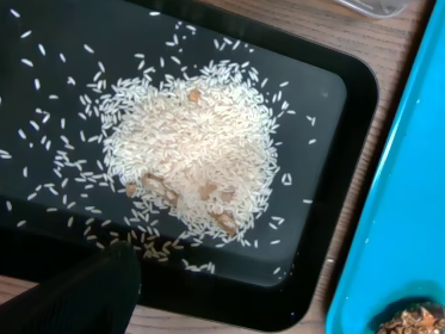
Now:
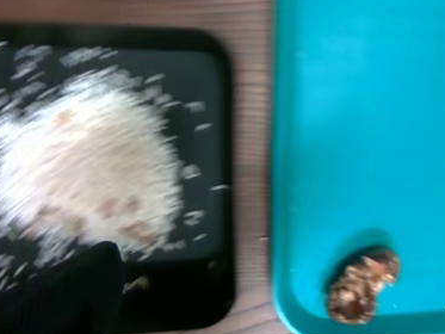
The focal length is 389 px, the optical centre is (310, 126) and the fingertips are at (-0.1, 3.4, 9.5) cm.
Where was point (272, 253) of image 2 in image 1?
[338, 277]
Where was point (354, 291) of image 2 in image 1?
out of view
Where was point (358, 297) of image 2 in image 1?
out of view
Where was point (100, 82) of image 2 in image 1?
[237, 73]
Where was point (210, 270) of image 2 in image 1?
[274, 275]
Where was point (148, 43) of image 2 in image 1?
[291, 51]
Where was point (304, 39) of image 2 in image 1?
[423, 92]
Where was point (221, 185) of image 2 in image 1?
[310, 200]
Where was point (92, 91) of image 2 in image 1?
[227, 78]
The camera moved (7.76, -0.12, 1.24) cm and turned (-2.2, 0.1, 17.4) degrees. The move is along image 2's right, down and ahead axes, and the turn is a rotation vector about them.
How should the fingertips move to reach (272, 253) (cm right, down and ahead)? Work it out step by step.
Match in image 1: (338, 277)
Lens distortion: small
With the camera's turn undone = (338, 277) rotated by (2.2, -0.1, -17.4) degrees = (378, 245)
Shift in x = 378 - 272 = 106 px
Pixels from centre = 378 - 310 = 68 px
Depth = (focal length · move right - pixels from centre · move ahead) / shift = (389 · 7.76 - 68 · 1.24) / 106 = (3018.64 - 84.32) / 106 = 2934.32 / 106 = 27.7 cm
Right of the camera = (x - centre x) · depth / focal length = (272 - 310) · 27.7 / 389 = -2.7 cm
Down from the camera = (y - centre y) · depth / focal length = (253 - 126) · 27.7 / 389 = 9.0 cm
From the fingertips = (right, down, depth) - fingertips = (-2.7, 9.0, 27.7) - (-0.1, 3.4, 9.5) = (-2.6, 5.6, 18.2) cm
If I closed now, would that point be between the fingertips? no
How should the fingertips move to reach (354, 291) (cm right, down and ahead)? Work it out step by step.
Match in image 1: out of view, so can't triangulate
Depth ≈ 27.5 cm
Right of the camera = (x - centre x) · depth / focal length = (354 - 310) · 27.5 / 389 = 3.1 cm
Down from the camera = (y - centre y) · depth / focal length = (291 - 126) · 27.5 / 389 = 11.7 cm
From the fingertips = (right, down, depth) - fingertips = (3.1, 11.7, 27.5) - (-0.1, 3.4, 9.5) = (3.2, 8.3, 18.0) cm
If I closed now, would that point be between the fingertips? no
